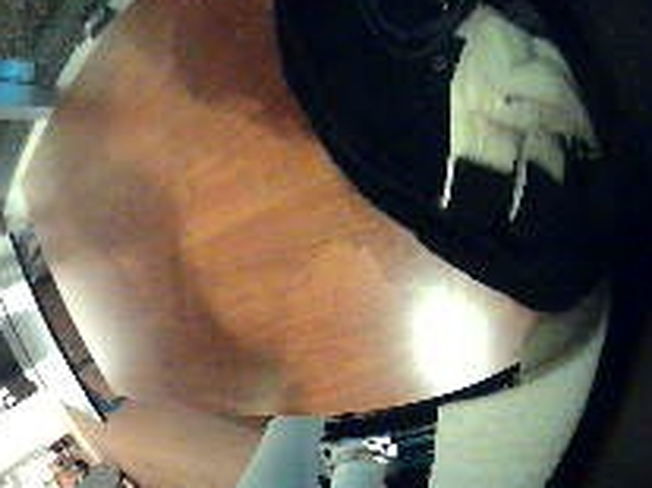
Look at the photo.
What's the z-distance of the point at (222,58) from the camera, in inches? 7.3 inches
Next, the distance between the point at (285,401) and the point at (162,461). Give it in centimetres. 339.4 centimetres
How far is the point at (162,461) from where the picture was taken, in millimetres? 1772 millimetres
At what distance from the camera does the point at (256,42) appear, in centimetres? 18.2 centimetres
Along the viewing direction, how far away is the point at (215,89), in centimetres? 19.3 centimetres
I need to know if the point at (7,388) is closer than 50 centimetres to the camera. nope
